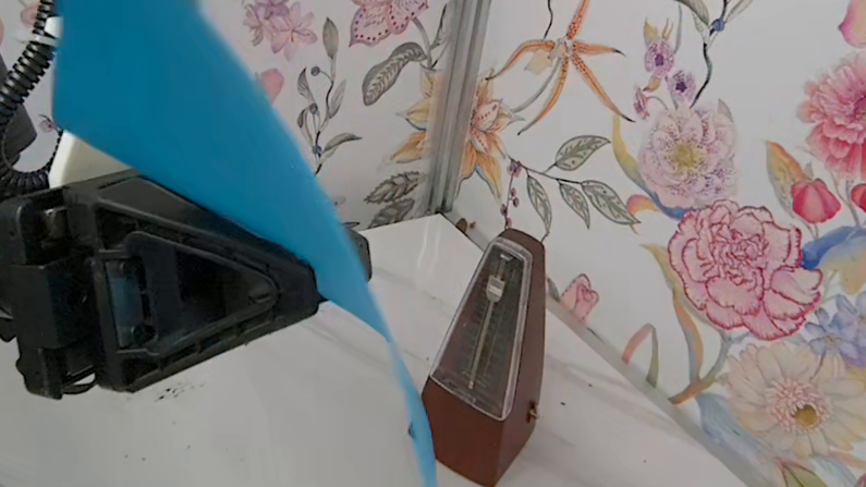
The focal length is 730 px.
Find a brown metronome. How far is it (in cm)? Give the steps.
Pixel: (480, 396)
Edges: (453, 470), (543, 255)
Apparent size = √((543 − 453)² + (470 − 255)²) = 233 px
Actual size ≈ 19.9 cm
Depth = focal length × actual size / apparent size = 730 × 19.9 / 233 = 62.3 cm
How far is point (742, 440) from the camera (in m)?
0.748
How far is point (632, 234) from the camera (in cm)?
84.0
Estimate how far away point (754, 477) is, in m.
0.740
